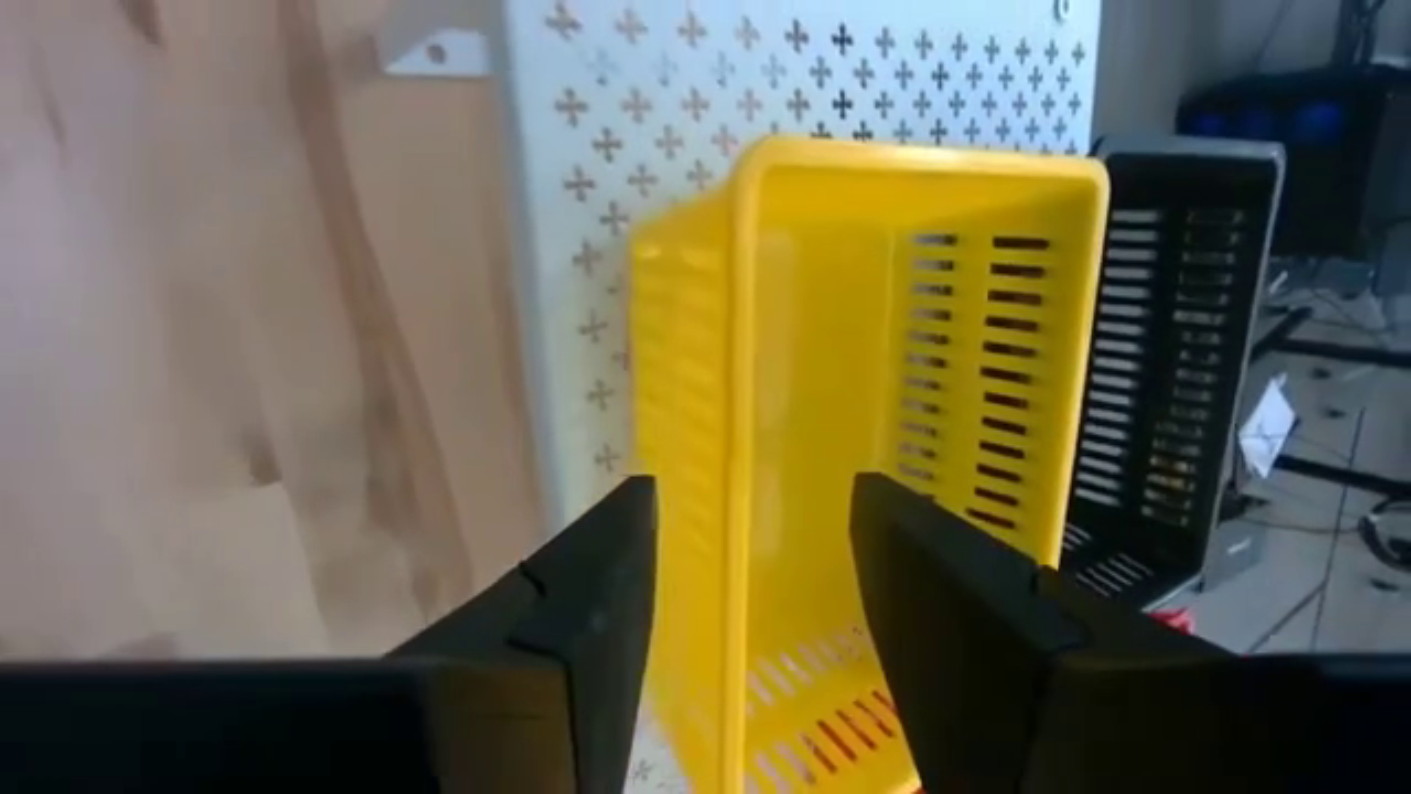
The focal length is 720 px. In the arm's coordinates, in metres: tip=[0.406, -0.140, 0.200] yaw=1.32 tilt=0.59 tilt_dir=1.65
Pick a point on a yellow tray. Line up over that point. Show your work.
Yellow tray: pixel (885, 442)
Where the gripper would land: (582, 424)
Offset right in the picture ~ 0.102 m
Offset up in the picture ~ -0.018 m
Picture right, in the arm's axes = (cos(yaw), sin(yaw)) = (cos(1.32), sin(1.32)) = (0.248, 0.969)
Picture up, in the arm's axes = (-sin(yaw), cos(yaw)) = (-0.969, 0.248)
Move = offset right * picture right + offset up * picture up = 0.102 * (0.248, 0.969) + (-0.018) * (-0.969, 0.248) = (0.043, 0.094) m
Target = tip + move = (0.406, -0.140) + (0.043, 0.094) = (0.449, -0.046) m
Length of the move = sqrt(0.043**2 + 0.094**2) = 0.103 m
Lined up before the move (within 0.02 m)? 0.103 >= 0.02, so no
